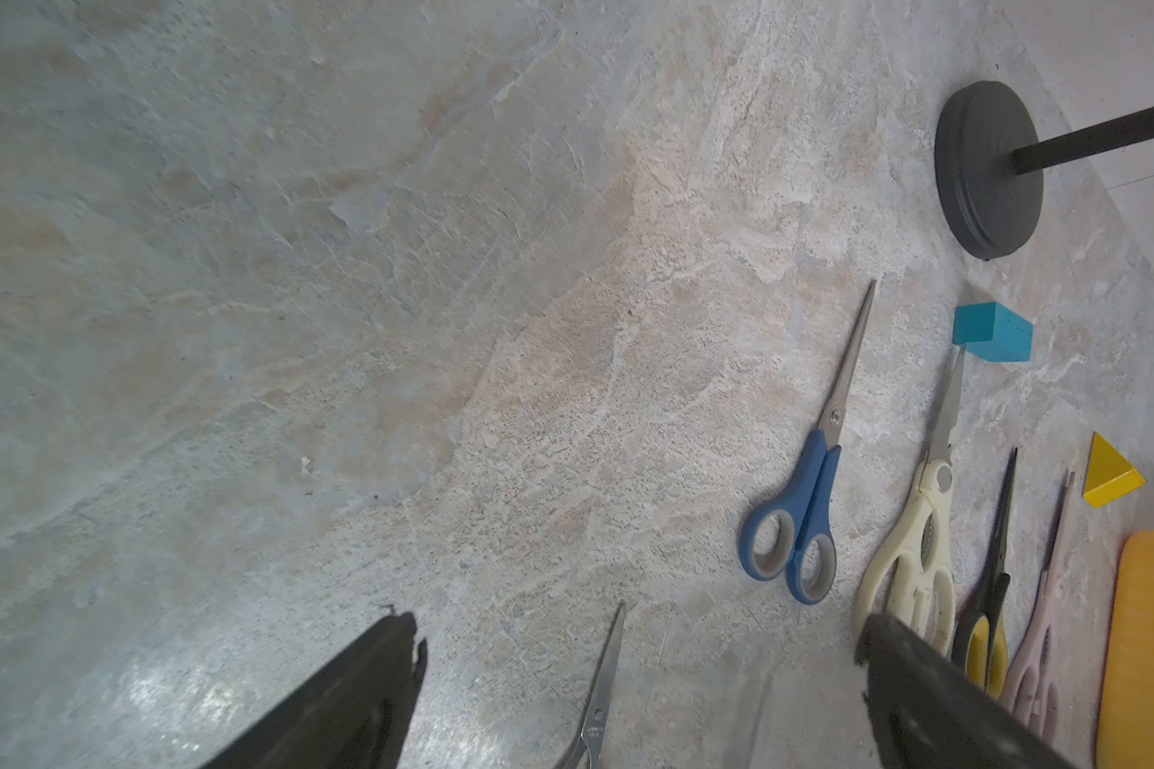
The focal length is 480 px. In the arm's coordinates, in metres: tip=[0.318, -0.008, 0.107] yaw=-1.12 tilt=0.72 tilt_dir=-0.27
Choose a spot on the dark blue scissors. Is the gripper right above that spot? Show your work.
Dark blue scissors: at (800, 506)
Where the gripper would land: (513, 518)
Error right in the image ≈ 0.140 m
Error up in the image ≈ -0.011 m, after correcting for the viewing angle (in raw pixels, the point is above the landing spot)
Image right, in the arm's axes = (cos(yaw), sin(yaw)) = (cos(-1.12), sin(-1.12)) = (0.436, -0.900)
Image up, in the arm's axes = (-sin(yaw), cos(yaw)) = (0.900, 0.436)
Move = error right * image right + error up * image up = 0.140 * (0.436, -0.900) + (-0.011) * (0.900, 0.436) = (0.051, -0.131) m
Target = tip + move = (0.318, -0.008) + (0.051, -0.131) = (0.369, -0.139) m
Length of the move = sqrt(0.051^2 + (-0.131)^2) = 0.141 m
Lined up (within 0.02 m)? 0.141 >= 0.02, so no
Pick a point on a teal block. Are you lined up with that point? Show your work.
Teal block: at (990, 329)
Where the gripper would land: (513, 518)
Error right in the image ≈ 0.291 m
Error up in the image ≈ 0.079 m
Image right, in the arm's axes = (cos(yaw), sin(yaw)) = (cos(-1.12), sin(-1.12)) = (0.436, -0.900)
Image up, in the arm's axes = (-sin(yaw), cos(yaw)) = (0.900, 0.436)
Move = error right * image right + error up * image up = 0.291 * (0.436, -0.900) + 0.079 * (0.900, 0.436) = (0.198, -0.227) m
Target = tip + move = (0.318, -0.008) + (0.198, -0.227) = (0.516, -0.235) m
Length of the move = sqrt(0.198^2 + (-0.227)^2) = 0.301 m
Lined up (within 0.02 m)? 0.301 >= 0.02, so no
